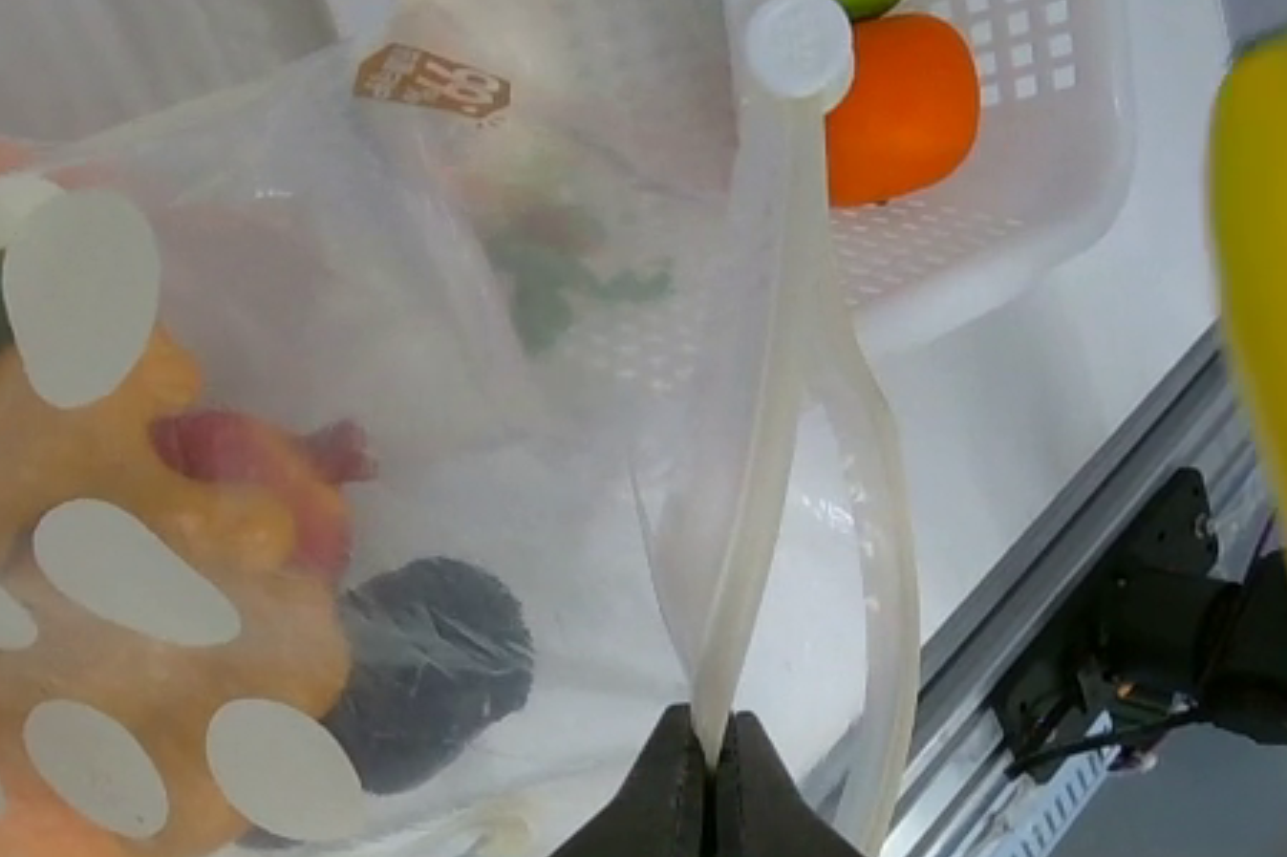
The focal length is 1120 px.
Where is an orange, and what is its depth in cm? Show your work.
Location: (904, 127)
Endpoints: (902, 15), (902, 196)
Span in the image = 196 − 15 = 181 px
Real span ≈ 5.6 cm
Distance = focal length × real span ÷ span in the image = 1120 × 5.6 ÷ 181 = 34.7 cm
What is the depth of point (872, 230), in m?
0.37
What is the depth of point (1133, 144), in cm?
38.2
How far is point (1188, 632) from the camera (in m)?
0.55
